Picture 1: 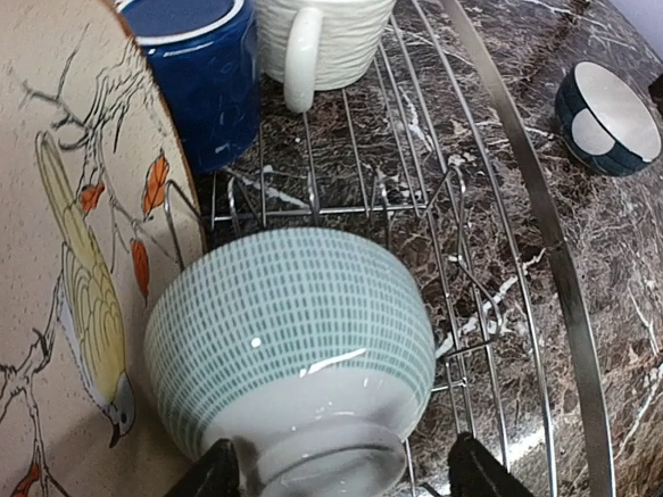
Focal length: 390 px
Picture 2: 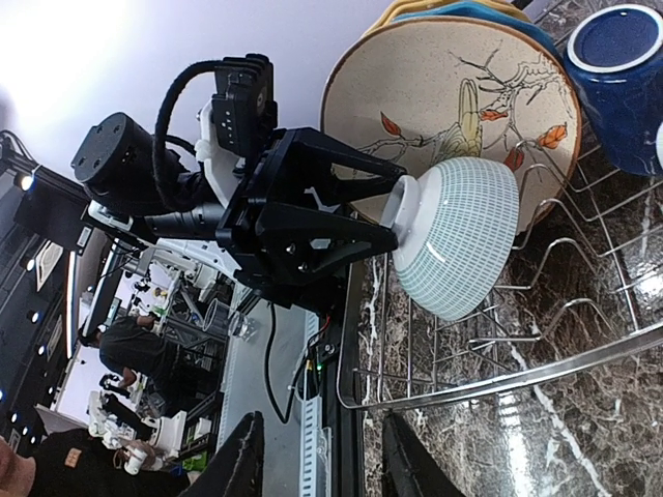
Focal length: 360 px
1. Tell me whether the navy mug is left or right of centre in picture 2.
Right.
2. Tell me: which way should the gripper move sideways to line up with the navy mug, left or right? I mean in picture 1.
Left.
